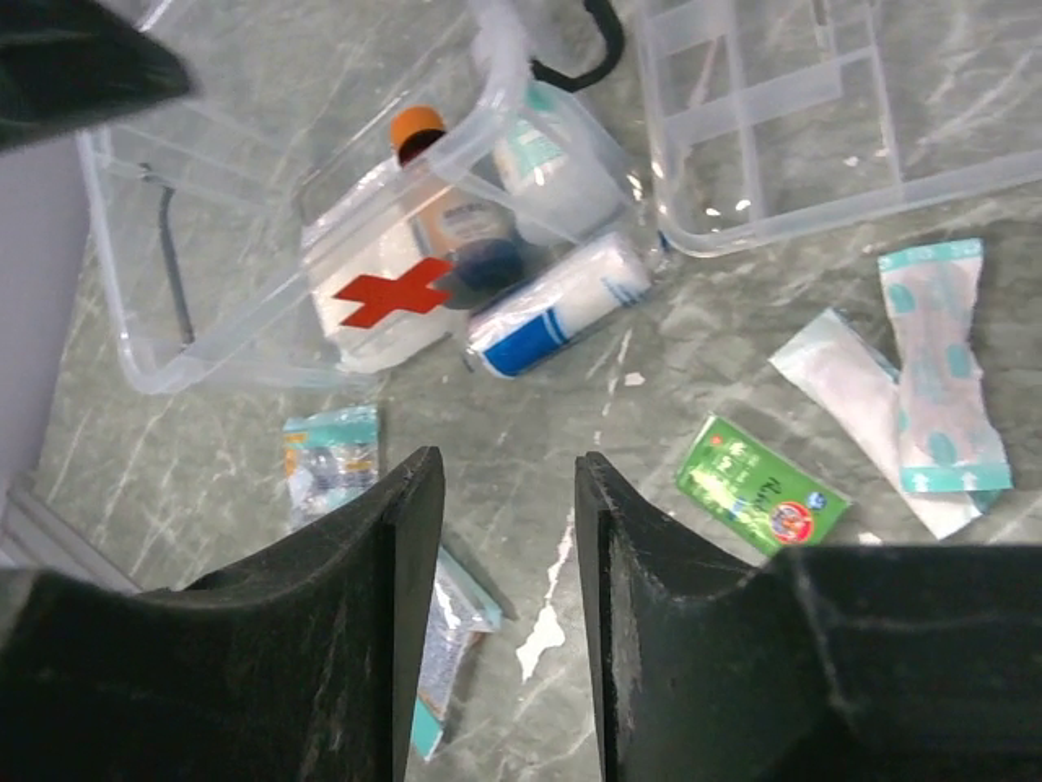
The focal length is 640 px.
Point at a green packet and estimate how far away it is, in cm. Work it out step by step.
Position in the image: (757, 492)
Edges: (691, 450), (822, 537)
Size in pixels = √((822 − 691)² + (537 − 450)²) = 157 px
True size ≈ 5.5 cm
Distance = focal length × true size / size in pixels = 640 × 5.5 / 157 = 22.4 cm
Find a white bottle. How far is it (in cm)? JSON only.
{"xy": [556, 191], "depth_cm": 24.7}
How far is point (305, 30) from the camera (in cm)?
41.6
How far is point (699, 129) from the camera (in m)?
0.278
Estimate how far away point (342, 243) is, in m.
0.214
